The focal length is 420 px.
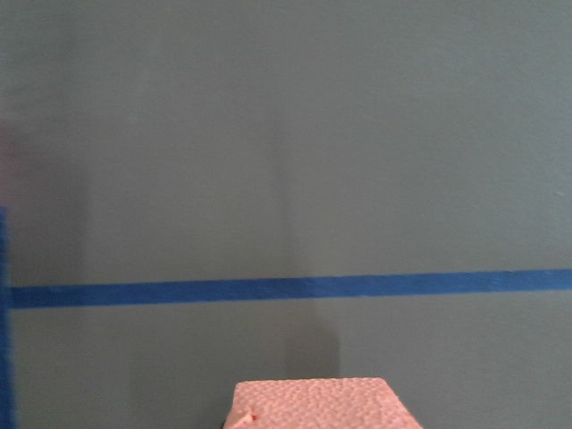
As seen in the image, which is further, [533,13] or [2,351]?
[533,13]

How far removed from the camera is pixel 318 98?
0.667 feet

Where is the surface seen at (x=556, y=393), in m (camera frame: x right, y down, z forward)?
(0.129, 0.084, 0.197)

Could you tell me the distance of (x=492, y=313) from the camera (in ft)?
0.650

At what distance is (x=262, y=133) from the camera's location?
201mm

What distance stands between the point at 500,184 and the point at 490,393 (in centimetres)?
10.0

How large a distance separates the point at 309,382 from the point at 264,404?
0.020m

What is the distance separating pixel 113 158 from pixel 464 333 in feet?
0.610

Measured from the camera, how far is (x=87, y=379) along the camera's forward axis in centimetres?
18.8

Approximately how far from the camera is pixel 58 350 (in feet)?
0.620

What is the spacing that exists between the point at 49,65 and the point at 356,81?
149 mm

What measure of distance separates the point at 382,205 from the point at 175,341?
116 millimetres

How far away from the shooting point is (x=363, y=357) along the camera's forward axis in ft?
0.637

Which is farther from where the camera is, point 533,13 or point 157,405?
point 533,13

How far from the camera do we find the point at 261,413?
0.134 meters

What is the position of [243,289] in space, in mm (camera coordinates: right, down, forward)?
(-20, 34, 194)

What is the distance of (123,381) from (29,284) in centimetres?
6.2

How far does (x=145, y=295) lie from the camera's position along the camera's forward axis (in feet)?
0.631

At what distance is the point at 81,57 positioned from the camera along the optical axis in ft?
0.659

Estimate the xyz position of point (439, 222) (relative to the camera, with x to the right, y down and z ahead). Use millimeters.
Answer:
(74, 2, 201)
